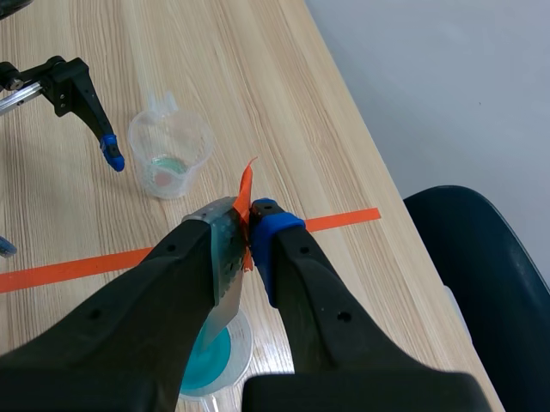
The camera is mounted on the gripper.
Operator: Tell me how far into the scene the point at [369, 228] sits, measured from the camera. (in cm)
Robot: 54.0 centimetres
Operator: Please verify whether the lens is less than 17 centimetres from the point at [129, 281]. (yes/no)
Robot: yes
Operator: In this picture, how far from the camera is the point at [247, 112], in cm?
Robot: 56.0 centimetres
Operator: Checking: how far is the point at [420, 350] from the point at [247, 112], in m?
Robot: 0.451 metres
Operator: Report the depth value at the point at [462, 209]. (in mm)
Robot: 562 millimetres
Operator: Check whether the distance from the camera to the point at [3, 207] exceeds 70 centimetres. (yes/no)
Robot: no
